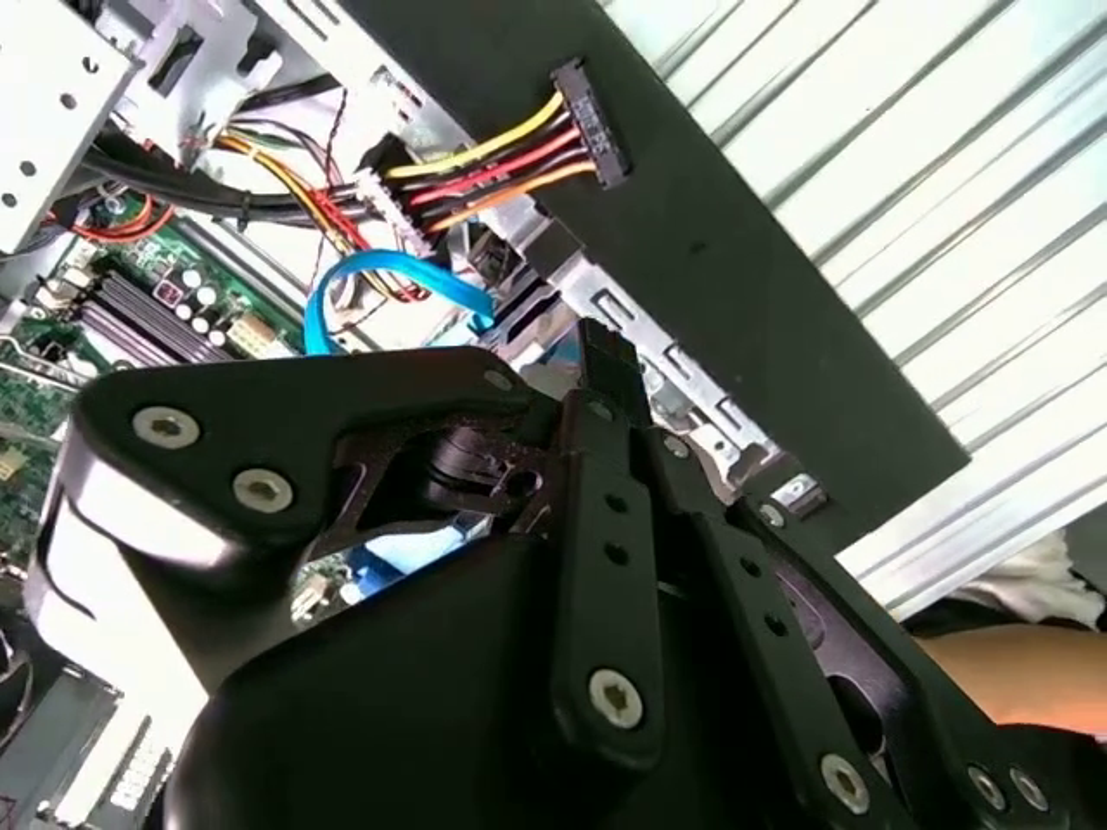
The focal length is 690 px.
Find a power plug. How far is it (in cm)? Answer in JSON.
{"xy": [582, 127], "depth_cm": 13.1}
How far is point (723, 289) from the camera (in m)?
0.16
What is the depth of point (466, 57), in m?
0.14
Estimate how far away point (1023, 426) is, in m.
0.39
